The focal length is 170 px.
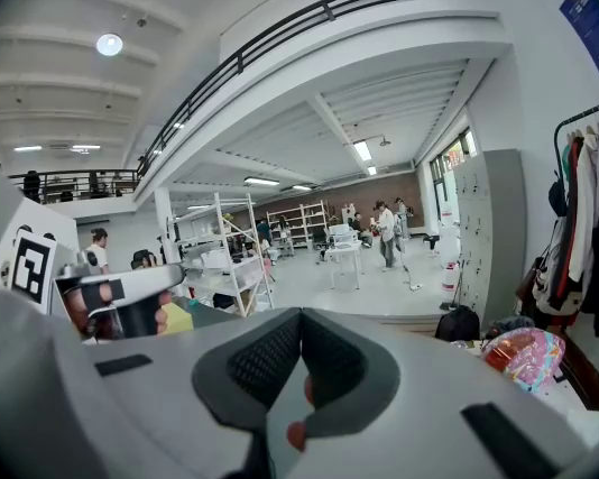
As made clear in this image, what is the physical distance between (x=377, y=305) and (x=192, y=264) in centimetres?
303.2

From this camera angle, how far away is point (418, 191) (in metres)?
4.65

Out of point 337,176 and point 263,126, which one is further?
point 337,176

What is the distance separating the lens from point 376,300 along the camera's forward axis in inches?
97.55

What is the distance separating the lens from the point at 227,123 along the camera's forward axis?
1.60m

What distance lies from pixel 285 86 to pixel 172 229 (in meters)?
3.38

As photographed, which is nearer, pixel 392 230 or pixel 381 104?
pixel 381 104

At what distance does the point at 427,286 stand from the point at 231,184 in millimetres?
5679

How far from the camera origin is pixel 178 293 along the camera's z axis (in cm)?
316.3

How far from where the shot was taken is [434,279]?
8.229 ft

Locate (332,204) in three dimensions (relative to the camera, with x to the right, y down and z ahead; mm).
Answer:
(1188, -1244, 5931)

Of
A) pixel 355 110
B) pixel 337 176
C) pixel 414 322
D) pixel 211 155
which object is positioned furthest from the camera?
pixel 337 176

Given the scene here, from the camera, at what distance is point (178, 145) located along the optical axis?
81.64 inches

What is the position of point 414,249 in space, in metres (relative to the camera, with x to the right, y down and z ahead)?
(3.223, 0.331, 4.234)

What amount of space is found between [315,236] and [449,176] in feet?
14.71

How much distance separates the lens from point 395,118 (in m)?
2.24

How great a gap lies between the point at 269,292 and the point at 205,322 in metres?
1.06

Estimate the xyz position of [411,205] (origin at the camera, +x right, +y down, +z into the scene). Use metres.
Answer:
(3.650, -1.052, 4.866)

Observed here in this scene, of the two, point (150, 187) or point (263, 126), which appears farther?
point (150, 187)

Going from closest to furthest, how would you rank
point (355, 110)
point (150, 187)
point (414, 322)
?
point (414, 322)
point (355, 110)
point (150, 187)

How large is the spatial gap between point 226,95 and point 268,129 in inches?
38.01

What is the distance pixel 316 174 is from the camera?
17.541 ft

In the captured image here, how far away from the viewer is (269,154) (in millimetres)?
3264
